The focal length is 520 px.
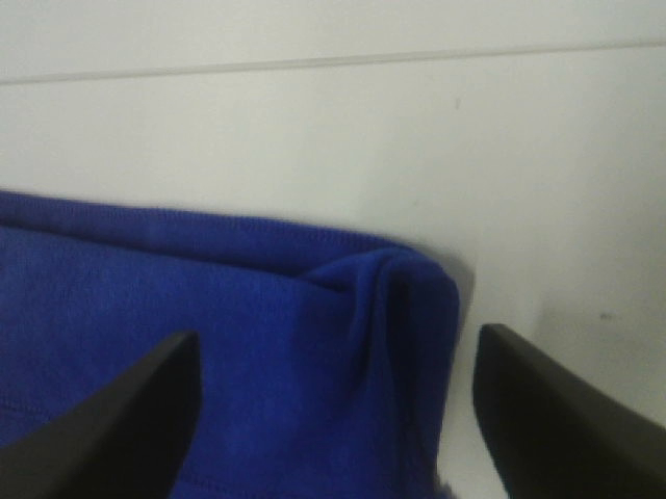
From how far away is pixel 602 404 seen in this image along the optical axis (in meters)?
0.08

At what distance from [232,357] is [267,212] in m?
0.05

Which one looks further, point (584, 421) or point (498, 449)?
point (498, 449)

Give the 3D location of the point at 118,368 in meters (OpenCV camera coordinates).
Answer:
(-0.077, 0.049, 0.187)

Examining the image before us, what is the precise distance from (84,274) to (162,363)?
118 mm

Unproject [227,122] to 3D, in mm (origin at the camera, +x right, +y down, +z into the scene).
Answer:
(-41, -42, 202)

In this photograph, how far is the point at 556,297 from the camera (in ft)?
0.51

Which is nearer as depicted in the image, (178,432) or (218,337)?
(178,432)

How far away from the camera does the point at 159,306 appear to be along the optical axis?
0.607 ft

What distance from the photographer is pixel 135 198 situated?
8.40 inches

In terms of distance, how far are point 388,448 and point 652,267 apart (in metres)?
0.09

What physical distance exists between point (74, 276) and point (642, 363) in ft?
0.64

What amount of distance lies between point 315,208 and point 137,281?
0.07 m

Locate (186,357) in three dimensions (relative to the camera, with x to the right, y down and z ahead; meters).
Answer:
(-0.031, 0.027, 0.111)

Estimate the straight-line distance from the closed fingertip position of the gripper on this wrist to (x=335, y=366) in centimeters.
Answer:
4.3

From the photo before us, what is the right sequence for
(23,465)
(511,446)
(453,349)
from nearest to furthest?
(23,465) < (511,446) < (453,349)

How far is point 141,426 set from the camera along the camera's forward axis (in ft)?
0.29

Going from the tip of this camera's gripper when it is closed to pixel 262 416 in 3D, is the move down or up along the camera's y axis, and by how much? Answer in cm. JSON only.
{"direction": "down", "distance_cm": 2.8}

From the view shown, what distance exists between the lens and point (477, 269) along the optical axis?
0.542 ft

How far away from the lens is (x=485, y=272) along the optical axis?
164 mm

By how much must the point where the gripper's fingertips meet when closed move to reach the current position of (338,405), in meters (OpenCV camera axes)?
(0.002, 0.023, 0.042)

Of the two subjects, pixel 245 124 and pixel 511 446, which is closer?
pixel 511 446

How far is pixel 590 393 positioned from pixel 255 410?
110 millimetres

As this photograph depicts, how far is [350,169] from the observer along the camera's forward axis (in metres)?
0.19

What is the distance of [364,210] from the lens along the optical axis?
0.604 feet

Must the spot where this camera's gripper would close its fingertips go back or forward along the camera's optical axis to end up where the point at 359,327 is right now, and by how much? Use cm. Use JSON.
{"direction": "forward", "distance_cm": 4.0}

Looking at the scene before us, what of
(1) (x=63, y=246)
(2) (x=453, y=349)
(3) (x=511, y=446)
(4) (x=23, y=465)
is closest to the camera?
(4) (x=23, y=465)
